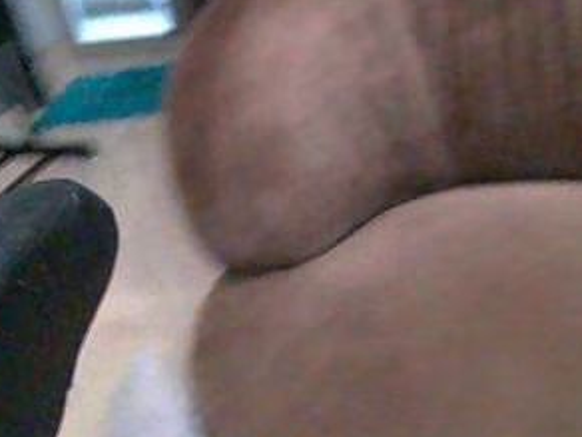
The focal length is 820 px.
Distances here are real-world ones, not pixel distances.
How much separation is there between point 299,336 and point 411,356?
0.395ft

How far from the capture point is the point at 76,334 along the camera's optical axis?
0.090m

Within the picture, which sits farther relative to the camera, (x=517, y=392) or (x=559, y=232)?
(x=559, y=232)

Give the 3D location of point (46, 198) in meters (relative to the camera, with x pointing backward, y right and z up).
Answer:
(-0.092, -0.028, 0.002)

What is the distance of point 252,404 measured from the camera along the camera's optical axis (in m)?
0.743

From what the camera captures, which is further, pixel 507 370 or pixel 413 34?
pixel 413 34

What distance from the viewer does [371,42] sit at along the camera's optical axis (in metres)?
0.894

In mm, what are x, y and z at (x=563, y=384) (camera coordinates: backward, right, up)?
(-651, 216, -130)

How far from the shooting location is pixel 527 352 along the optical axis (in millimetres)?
685

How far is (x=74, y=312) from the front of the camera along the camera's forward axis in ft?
0.291

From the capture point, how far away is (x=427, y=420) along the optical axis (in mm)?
658

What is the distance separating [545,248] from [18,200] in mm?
768

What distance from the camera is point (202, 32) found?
865 mm

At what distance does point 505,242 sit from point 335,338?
209 millimetres

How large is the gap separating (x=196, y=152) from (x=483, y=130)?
330 millimetres

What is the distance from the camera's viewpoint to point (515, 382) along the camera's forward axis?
2.175 feet

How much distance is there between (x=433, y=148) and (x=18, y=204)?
87.7 cm

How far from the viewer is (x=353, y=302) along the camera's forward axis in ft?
2.631

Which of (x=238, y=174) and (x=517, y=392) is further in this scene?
(x=238, y=174)

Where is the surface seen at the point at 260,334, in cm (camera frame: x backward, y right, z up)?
(-81.2, -3.0, -11.3)

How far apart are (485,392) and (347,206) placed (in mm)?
315
